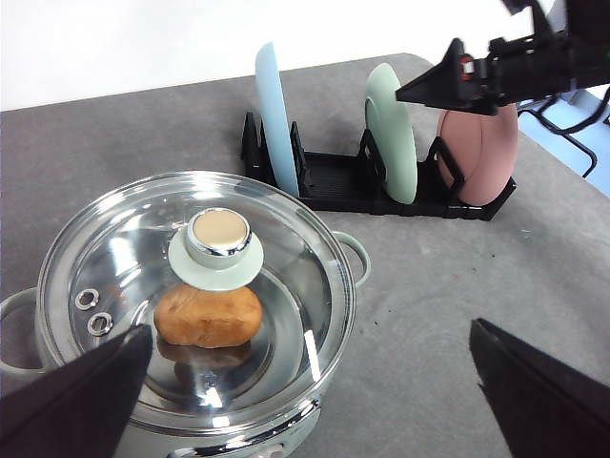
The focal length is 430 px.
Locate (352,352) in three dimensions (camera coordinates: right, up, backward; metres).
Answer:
(0.040, -0.141, -0.492)

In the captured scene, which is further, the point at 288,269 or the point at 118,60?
the point at 118,60

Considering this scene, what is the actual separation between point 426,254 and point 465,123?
0.200m

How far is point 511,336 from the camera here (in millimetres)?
98

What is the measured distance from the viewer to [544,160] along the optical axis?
902mm

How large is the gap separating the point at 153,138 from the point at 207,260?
0.416m

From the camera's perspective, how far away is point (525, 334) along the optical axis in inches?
22.60

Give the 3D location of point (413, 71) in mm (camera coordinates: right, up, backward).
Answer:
(229, 375, -1038)

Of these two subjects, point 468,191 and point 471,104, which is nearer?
point 471,104

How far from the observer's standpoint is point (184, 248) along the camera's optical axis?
324mm

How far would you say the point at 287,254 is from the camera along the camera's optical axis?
1.478 feet

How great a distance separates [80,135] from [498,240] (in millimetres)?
650

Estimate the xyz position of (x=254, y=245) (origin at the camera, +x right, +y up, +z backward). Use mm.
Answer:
(-49, -14, -340)

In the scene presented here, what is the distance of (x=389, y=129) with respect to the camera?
0.545 m

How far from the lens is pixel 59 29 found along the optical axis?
0.592 metres

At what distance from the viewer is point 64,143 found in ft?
1.984

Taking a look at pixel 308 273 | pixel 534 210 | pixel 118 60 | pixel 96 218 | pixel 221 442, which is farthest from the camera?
pixel 534 210

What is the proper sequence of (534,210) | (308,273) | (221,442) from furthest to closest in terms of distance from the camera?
(534,210)
(308,273)
(221,442)

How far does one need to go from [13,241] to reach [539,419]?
0.554 m

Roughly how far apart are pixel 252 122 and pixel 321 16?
363mm

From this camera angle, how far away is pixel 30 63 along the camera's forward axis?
602 millimetres

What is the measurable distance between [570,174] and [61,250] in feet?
2.991

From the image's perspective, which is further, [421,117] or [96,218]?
[421,117]
